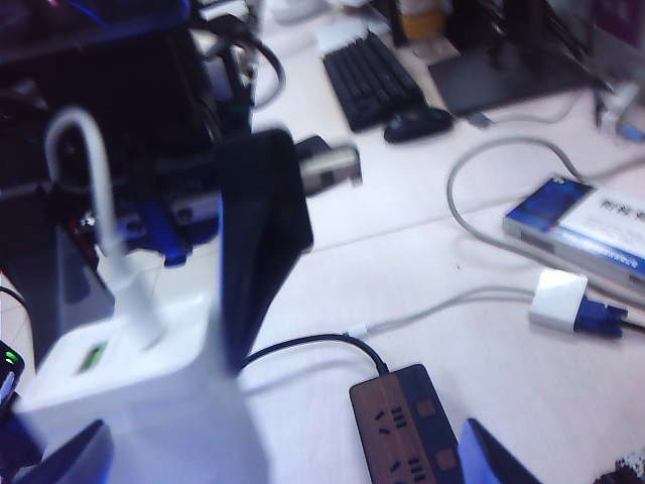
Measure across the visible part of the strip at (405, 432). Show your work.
Real size ≈ 6.9 cm
Edge pixels: (361, 444), (447, 421)
Apparent size = √((447 - 361)² + (444 - 421)²) = 89 px
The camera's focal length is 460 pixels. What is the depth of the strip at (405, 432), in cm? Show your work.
Distance from the camera = focal length × real size / apparent size = 460 × 6.9 / 89 = 35.7 cm
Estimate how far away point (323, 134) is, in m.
0.85
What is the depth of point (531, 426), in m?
0.37
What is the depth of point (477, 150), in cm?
66.9
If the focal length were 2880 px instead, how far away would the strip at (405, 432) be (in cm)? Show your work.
Distance from the camera = focal length × real size / apparent size = 2880 × 6.9 / 89 = 223.3 cm
